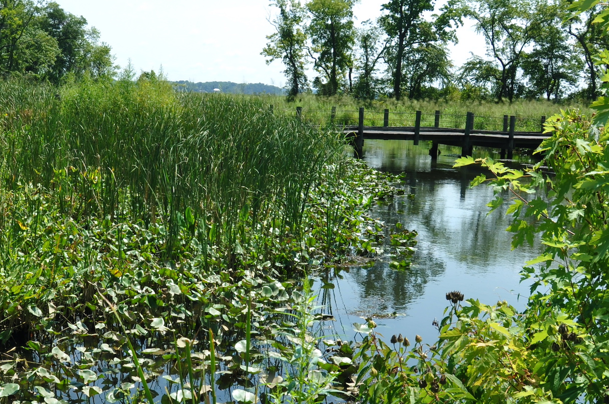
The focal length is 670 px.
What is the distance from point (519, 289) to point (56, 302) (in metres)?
3.77

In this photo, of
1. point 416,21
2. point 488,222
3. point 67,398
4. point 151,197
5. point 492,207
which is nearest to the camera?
point 492,207

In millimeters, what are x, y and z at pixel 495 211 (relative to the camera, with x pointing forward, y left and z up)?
(11032, -2969, -190)

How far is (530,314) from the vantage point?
7.02ft

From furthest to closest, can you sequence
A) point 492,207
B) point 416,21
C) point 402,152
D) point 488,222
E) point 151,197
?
point 416,21 → point 402,152 → point 488,222 → point 151,197 → point 492,207

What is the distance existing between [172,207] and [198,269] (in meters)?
0.61

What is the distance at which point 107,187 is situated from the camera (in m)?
5.65

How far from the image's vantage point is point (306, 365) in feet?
6.67

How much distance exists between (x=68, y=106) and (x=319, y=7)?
30.0 metres

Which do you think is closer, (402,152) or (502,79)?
(402,152)

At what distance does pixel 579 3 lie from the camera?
1.50 meters

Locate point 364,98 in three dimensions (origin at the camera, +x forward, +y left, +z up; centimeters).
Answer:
(3960, -330, 580)

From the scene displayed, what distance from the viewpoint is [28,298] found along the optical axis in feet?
12.1

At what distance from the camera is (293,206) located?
638 cm

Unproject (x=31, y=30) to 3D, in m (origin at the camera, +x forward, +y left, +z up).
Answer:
(46.02, 19.10, 11.97)

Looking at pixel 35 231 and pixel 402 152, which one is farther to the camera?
pixel 402 152

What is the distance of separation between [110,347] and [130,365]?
16cm

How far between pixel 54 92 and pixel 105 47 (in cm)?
5126

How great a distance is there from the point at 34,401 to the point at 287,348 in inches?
54.8

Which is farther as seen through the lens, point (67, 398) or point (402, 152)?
point (402, 152)

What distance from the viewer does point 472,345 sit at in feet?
5.24

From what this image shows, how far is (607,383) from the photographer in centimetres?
165

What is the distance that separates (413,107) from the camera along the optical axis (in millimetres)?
28277
